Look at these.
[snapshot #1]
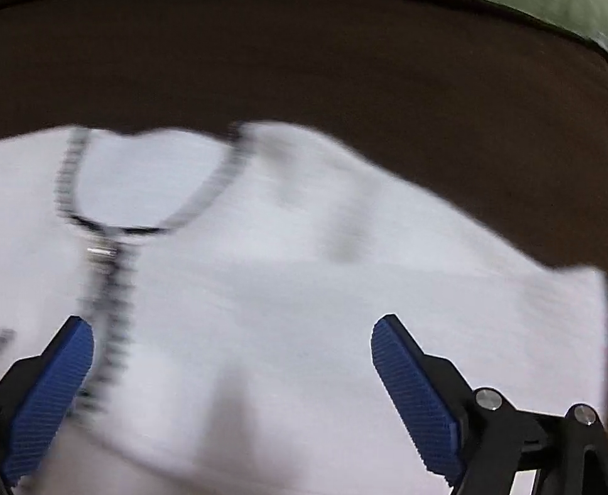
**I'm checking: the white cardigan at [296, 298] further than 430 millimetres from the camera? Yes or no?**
no

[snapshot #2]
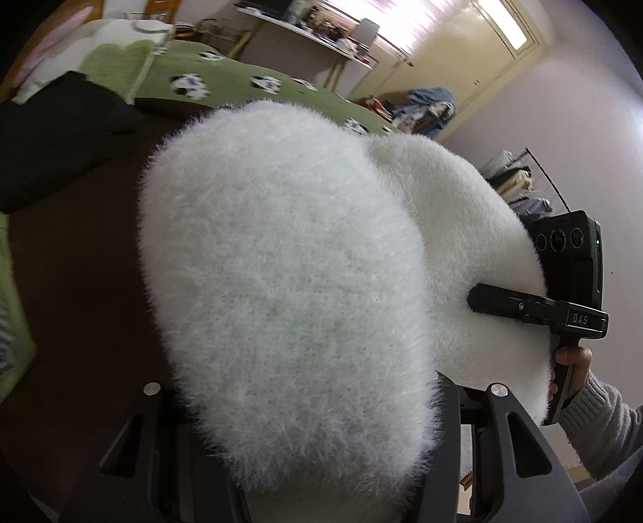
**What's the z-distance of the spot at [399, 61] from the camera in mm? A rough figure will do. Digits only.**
1461

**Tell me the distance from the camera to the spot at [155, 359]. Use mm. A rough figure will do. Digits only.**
294

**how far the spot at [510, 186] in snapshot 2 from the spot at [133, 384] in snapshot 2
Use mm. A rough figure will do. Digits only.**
1811

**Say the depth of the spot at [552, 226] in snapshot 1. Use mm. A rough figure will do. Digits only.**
275

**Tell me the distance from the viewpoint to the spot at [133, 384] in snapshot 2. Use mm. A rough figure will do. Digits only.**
252

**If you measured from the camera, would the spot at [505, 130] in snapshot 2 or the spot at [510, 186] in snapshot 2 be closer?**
spot at [510, 186] in snapshot 2

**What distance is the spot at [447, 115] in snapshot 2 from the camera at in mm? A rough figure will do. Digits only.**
1533

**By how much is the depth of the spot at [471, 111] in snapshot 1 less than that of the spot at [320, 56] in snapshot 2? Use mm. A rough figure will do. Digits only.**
1039

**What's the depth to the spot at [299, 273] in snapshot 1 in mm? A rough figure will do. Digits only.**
230

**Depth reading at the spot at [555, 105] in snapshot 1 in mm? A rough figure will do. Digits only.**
363

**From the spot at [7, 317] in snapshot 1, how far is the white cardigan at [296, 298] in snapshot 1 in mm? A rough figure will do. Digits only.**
184

